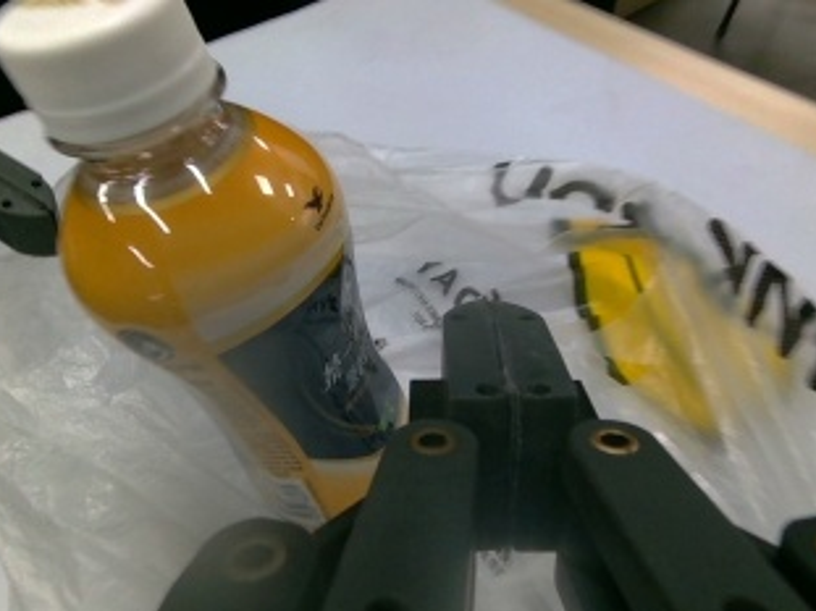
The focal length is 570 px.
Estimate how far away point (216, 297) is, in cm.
10.7
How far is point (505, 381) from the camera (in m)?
0.085
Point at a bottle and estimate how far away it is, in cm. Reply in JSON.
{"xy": [184, 163], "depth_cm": 10.2}
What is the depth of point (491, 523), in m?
0.080
